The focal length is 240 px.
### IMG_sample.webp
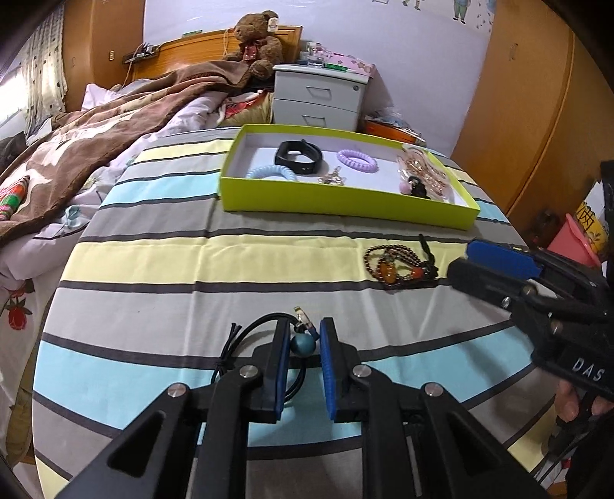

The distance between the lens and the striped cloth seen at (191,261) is 6.3 inches.
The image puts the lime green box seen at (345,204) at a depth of 8.0 inches.
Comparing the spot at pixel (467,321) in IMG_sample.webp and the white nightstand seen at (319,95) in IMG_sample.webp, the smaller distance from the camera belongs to the spot at pixel (467,321) in IMG_sample.webp.
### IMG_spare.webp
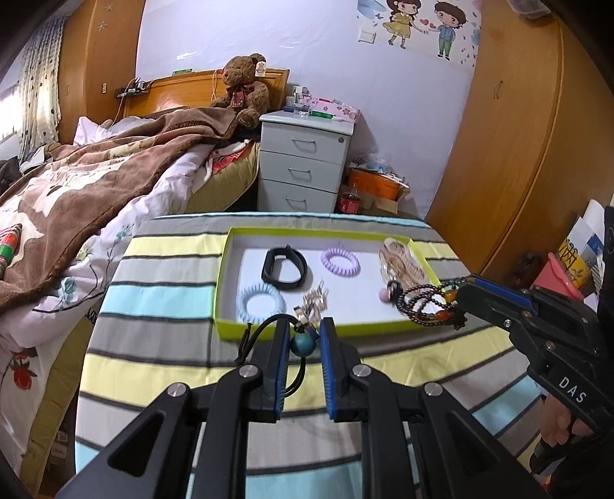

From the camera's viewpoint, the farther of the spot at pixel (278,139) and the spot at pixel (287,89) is the spot at pixel (287,89).
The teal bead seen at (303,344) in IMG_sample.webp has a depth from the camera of 4.4 inches.
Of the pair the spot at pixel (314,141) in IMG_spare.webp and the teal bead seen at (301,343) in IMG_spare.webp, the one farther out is the spot at pixel (314,141) in IMG_spare.webp.
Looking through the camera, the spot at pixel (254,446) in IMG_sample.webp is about 3.4 inches away.
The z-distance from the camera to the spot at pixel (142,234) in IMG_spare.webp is 12.5 inches.
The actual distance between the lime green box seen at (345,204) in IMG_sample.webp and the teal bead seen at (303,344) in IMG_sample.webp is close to 5.2 inches.
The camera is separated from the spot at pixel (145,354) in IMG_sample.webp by 4.3 inches.
